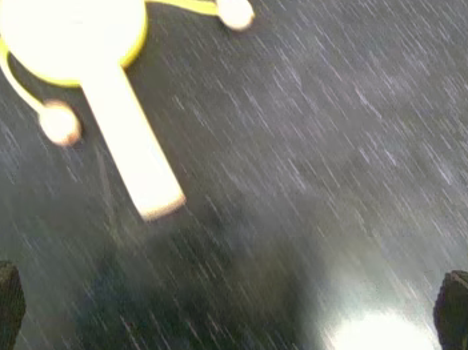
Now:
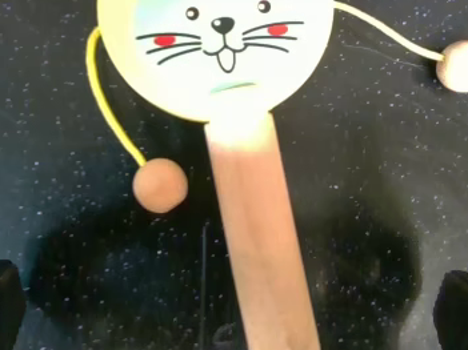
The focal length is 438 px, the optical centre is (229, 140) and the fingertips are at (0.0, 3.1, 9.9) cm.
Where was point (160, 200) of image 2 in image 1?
[60, 131]
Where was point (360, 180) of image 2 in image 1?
[195, 96]
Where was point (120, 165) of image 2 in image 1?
[33, 123]
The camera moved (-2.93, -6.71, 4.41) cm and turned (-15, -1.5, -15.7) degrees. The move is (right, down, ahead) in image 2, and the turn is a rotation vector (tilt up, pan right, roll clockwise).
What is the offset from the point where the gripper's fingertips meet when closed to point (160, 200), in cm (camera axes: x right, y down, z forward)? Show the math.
Match in image 1: (60, 131)
Lens distortion: small
With the camera's turn undone = (60, 131) rotated by (15, 1.5, 15.7) degrees = (89, -32)
Shift in y = -32 − 200 = -232 px
Pixels from centre = -32 − 140 = -172 px
Depth = (focal length × move down − pixels from centre × move ahead) ÷ shift = (438 × (-6.71) − (-172) × 4.41) ÷ (-232) = (-2938.98 − (-758.52)) ÷ (-232) = -2180.46 ÷ (-232) = 9.4 cm
Right of the camera = (x − centre x) × depth ÷ focal length = (160 − 229) × 9.4 ÷ 438 = -1.5 cm
Down from the camera = (y − centre y) × depth ÷ focal length = (200 − 140) × 9.4 ÷ 438 = 1.3 cm
Offset = (right, down, depth) − fingertips = (-1.5, 1.3, 9.4) − (0.0, 3.1, 9.9) = (-1.5, -1.8, -0.5) cm
Between the fingers? maybe
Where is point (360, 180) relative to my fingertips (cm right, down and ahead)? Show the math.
Match in image 1: (195, 96)
Lens distortion: small
With the camera's turn undone = (195, 96) rotated by (15, 1.5, 15.7) degrees = (235, -31)
Shift in y = -31 − 180 = -211 px
Pixels from centre = -31 − 140 = -171 px
Depth = (focal length × move down − pixels from centre × move ahead) ÷ shift = (438 × (-6.71) − (-171) × 4.41) ÷ (-211) = (-2938.98 − (-754.11)) ÷ (-211) = -2184.87 ÷ (-211) = 10.4 cm
Right of the camera = (x − centre x) × depth ÷ focal length = (360 − 229) × 10.4 ÷ 438 = 3.1 cm
Down from the camera = (y − centre y) × depth ÷ focal length = (180 − 140) × 10.4 ÷ 438 = 0.9 cm
Offset = (right, down, depth) − fingertips = (3.1, 0.9, 10.4) − (0.0, 3.1, 9.9) = (3.1, -2.2, 0.5) cm
Between the fingers? maybe
